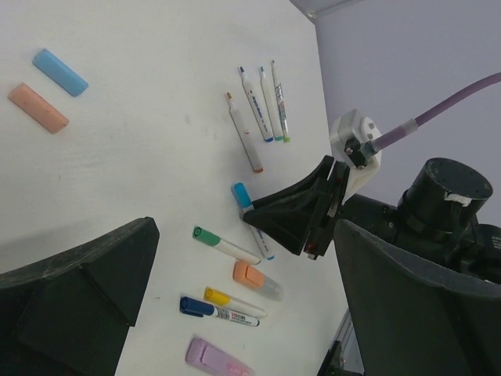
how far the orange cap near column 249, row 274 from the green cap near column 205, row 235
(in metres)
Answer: 0.085 metres
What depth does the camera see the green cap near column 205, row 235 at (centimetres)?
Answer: 30.5 centimetres
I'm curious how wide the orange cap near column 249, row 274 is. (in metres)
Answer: 0.022 metres
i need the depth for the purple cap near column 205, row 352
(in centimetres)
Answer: 27.9 centimetres
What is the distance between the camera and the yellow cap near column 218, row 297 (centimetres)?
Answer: 31.3 centimetres
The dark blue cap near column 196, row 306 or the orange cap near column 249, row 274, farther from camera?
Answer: The orange cap
